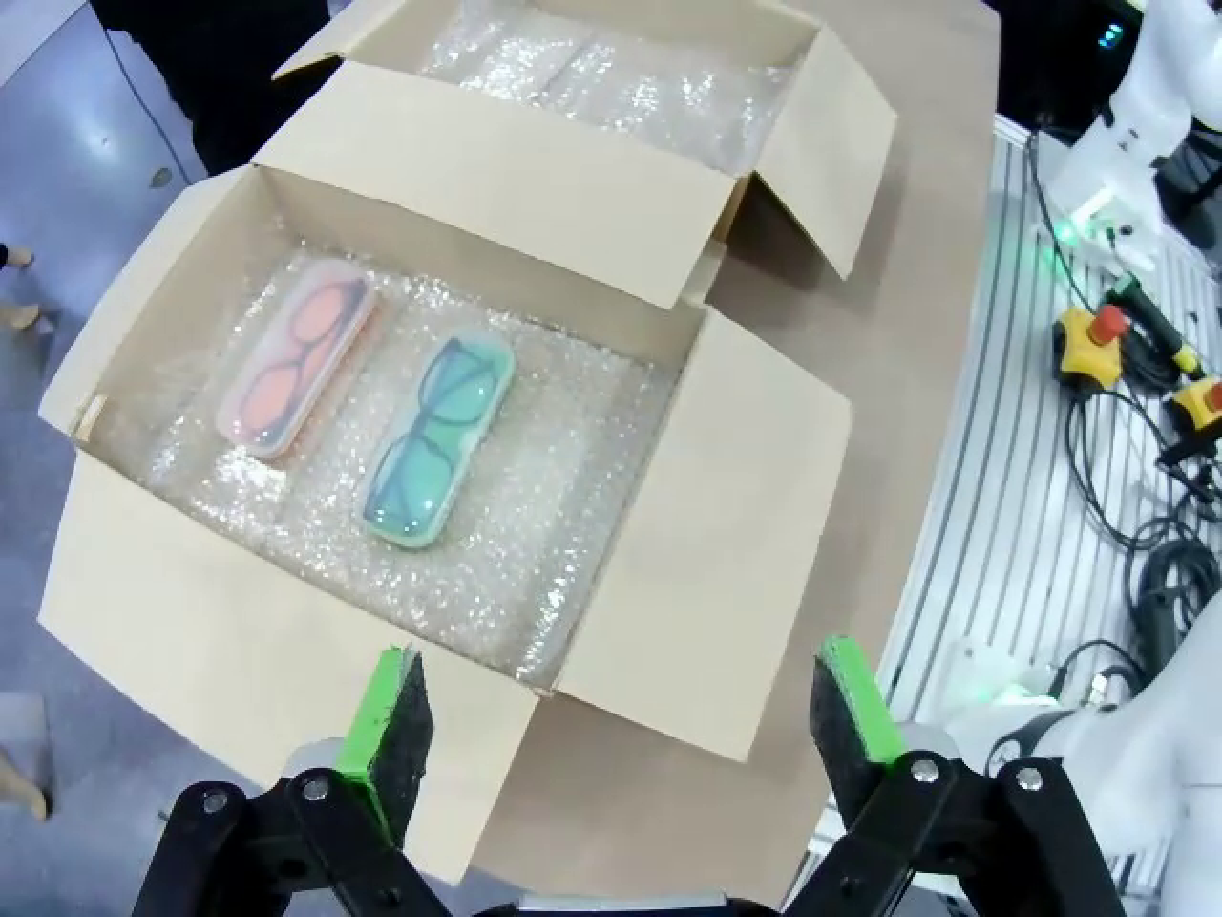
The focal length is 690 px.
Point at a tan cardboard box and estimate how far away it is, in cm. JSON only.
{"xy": [249, 658], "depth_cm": 34.2}
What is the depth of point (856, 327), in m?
0.540
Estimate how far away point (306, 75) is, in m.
0.522
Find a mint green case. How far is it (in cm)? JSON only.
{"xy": [417, 476], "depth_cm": 44.6}
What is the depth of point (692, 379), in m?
0.393
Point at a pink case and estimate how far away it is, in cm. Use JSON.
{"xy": [291, 363], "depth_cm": 49.5}
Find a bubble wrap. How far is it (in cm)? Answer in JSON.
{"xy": [499, 593], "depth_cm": 45.2}
